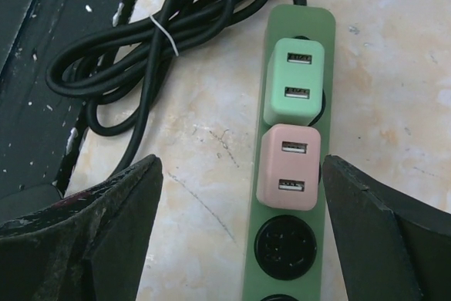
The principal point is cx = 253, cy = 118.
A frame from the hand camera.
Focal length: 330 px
Tell me the coordinates of the plug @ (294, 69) in the camera's frame of reference, where the axes are x right, y down, z forward, in inches.
(0.8, -1.0, 6.5)

Give the coordinates of the long green plastic power strip relative to where the fingertips meet when the gripper is closed, in inches, camera axes x right, y down, z forward.
(1.3, -3.3, 2.9)

